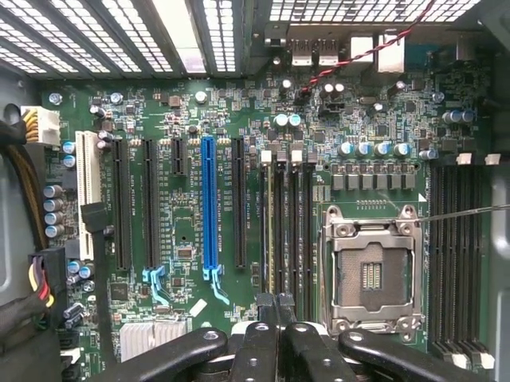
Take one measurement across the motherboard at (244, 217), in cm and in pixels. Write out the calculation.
Physical span ≈ 31.6 cm
Endpoints: (47, 231), (486, 200)
Span in pixels = √((486 − 47)² + (231 − 200)²) = 440 px
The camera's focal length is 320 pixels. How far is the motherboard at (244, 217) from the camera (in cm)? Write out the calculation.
Distance from the camera = focal length × physical span / span in pixels = 320 × 31.6 / 440 = 23.0 cm
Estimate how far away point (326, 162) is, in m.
0.23
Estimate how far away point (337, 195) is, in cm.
22.7
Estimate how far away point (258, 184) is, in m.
0.23
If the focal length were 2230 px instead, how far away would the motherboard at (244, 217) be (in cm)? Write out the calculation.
Distance from the camera = focal length × physical span / span in pixels = 2230 × 31.6 / 440 = 160.2 cm
